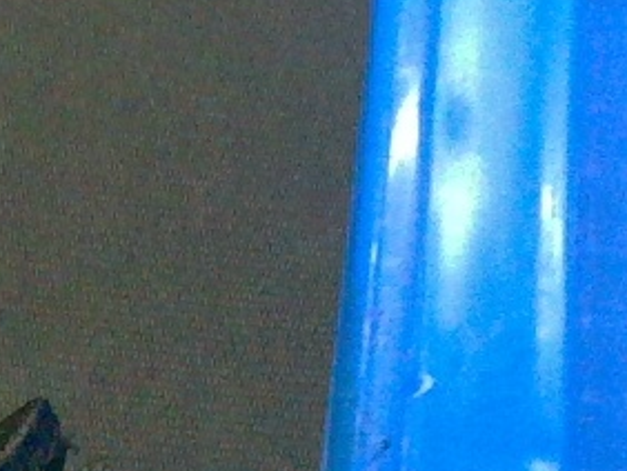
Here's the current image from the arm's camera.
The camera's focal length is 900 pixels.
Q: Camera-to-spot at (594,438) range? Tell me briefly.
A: Roughly 240 mm.
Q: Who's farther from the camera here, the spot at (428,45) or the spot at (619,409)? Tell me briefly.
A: The farther one is the spot at (619,409).
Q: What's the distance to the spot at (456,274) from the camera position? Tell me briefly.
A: 85 mm.
